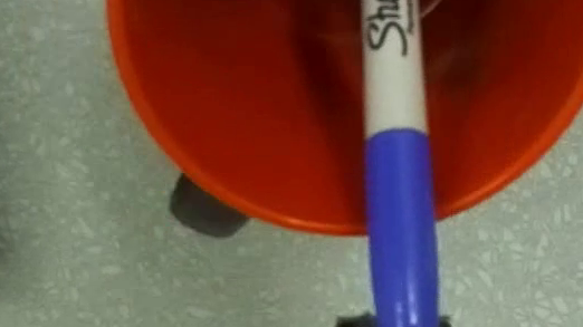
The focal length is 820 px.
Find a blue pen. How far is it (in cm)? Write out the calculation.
Position in the image: (398, 144)
Edge pixels: (366, 136), (425, 132)
Size in the image = √((425 - 366)² + (136 - 132)²) = 59 px
Real size ≈ 1.1 cm
Depth = focal length × real size / size in the image = 820 × 1.1 / 59 = 15.3 cm
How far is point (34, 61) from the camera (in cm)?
24.9
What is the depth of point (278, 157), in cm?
18.7
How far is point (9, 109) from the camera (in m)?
0.260
